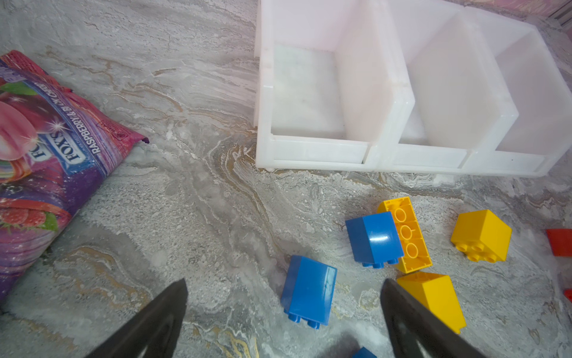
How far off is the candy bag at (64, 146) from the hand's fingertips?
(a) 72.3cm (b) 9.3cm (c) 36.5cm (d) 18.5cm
(d)
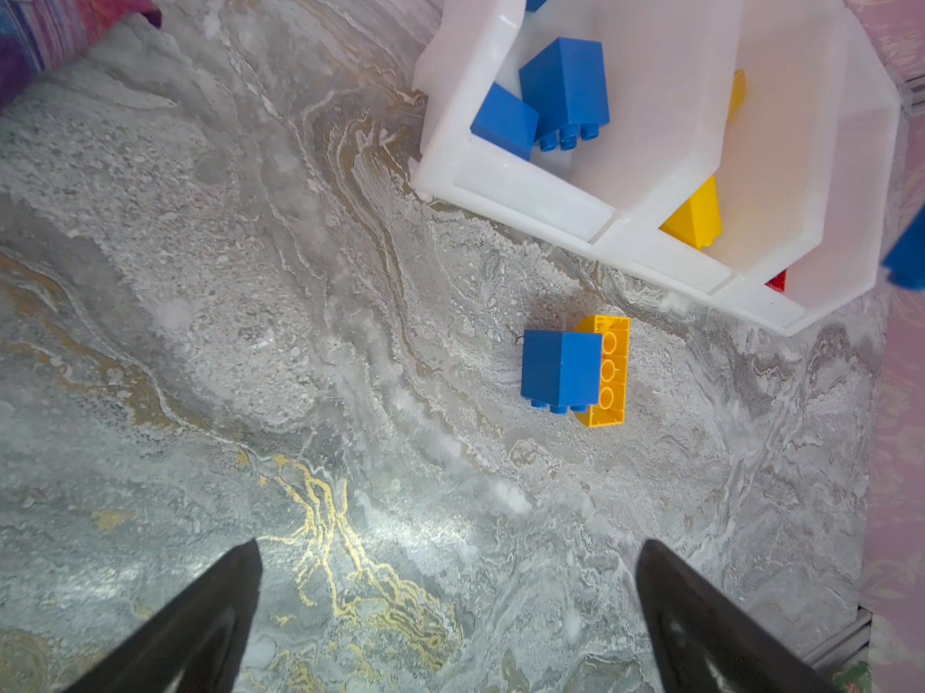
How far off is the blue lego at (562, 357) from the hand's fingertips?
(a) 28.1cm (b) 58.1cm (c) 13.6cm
(c)
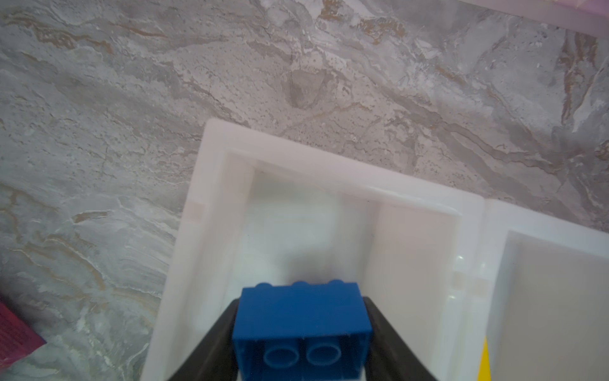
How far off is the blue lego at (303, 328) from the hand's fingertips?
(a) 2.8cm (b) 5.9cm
(a)
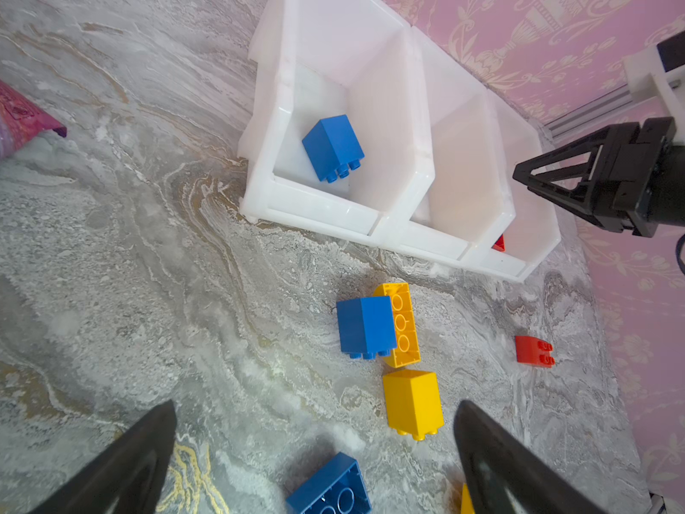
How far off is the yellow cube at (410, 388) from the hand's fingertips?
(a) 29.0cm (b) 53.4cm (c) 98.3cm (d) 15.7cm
(d)
